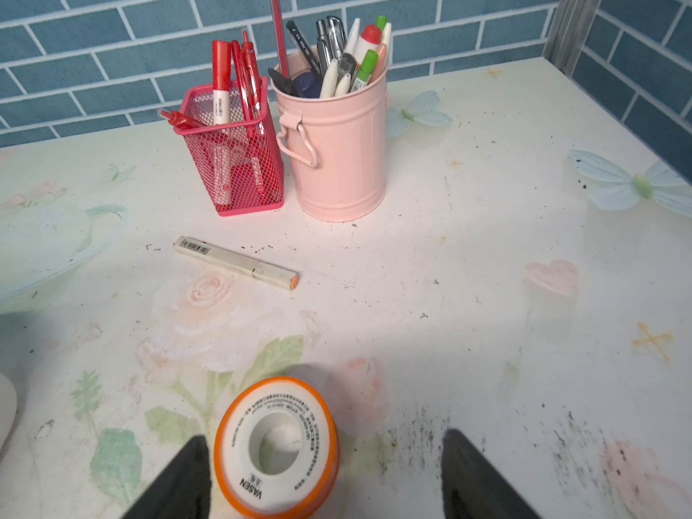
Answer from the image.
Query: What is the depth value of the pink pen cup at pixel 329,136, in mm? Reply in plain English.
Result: The distance from the camera to the pink pen cup at pixel 329,136 is 264 mm.
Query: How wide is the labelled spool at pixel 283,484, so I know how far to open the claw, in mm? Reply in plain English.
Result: For the labelled spool at pixel 283,484, the width is 74 mm.
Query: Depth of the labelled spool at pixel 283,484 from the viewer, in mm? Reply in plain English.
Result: In camera coordinates, the labelled spool at pixel 283,484 has a depth of 186 mm.
